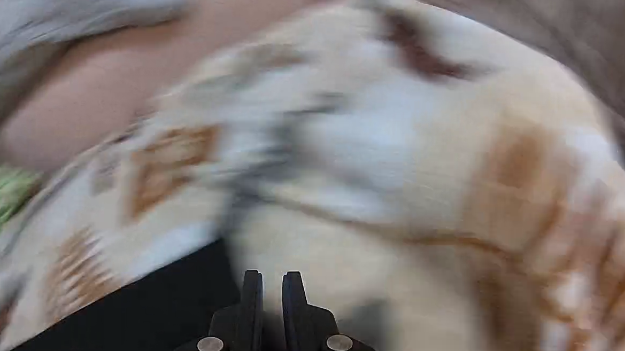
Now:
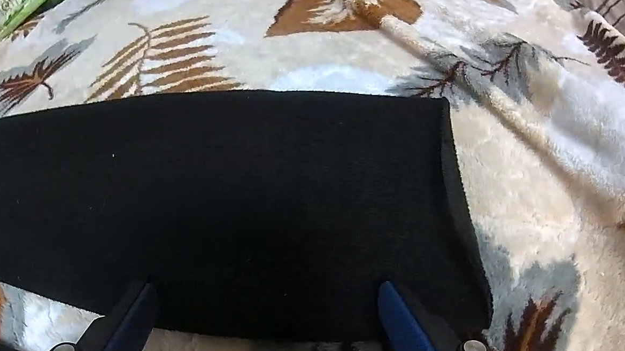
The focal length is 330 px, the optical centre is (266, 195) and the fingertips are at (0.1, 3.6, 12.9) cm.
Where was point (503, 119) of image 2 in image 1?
[290, 206]
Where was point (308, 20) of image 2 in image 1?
[148, 197]
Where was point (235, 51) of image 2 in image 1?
[113, 251]
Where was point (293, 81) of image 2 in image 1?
[149, 259]
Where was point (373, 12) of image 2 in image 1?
[183, 166]
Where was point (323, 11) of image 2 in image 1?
[154, 183]
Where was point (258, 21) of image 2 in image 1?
[120, 214]
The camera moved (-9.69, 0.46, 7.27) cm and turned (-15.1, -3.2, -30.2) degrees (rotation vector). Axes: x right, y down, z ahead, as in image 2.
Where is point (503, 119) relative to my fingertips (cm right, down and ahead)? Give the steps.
In image 1: (290, 206)
Lens distortion: too large to triangulate
Depth by eye ≈ 14.8 cm
Right of the camera ≈ 13.5 cm
Down from the camera ≈ -4.3 cm
From the fingertips = (right, down, depth) − fingertips = (13.5, -4.3, 14.8) − (0.1, 3.6, 12.9) = (13.4, -7.9, 1.9) cm
Is that point where the fingertips would close? no
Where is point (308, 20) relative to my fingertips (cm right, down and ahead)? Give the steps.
In image 1: (148, 197)
Lens distortion: too large to triangulate
Depth by eye ≈ 22.6 cm
Right of the camera ≈ 3.3 cm
Down from the camera ≈ -13.4 cm
From the fingertips = (right, down, depth) − fingertips = (3.3, -13.4, 22.6) − (0.1, 3.6, 12.9) = (3.2, -17.0, 9.7) cm
Is that point where the fingertips would close? no
